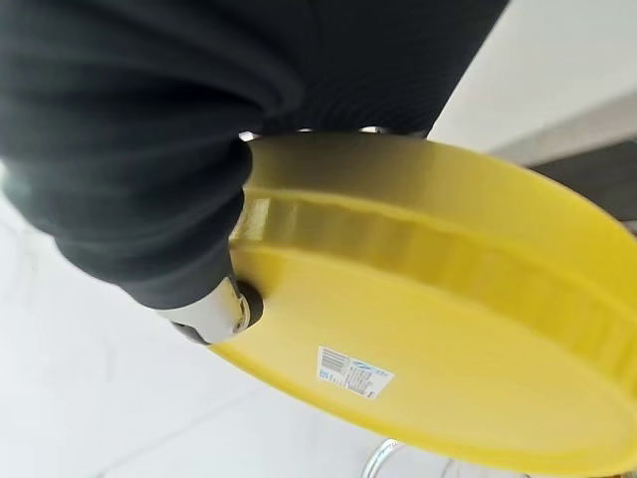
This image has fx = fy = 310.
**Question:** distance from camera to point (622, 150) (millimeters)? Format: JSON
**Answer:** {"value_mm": 204}

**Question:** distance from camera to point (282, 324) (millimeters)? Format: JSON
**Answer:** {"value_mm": 168}

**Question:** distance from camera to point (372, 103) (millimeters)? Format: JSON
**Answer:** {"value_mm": 80}

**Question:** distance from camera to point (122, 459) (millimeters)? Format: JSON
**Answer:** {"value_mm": 516}

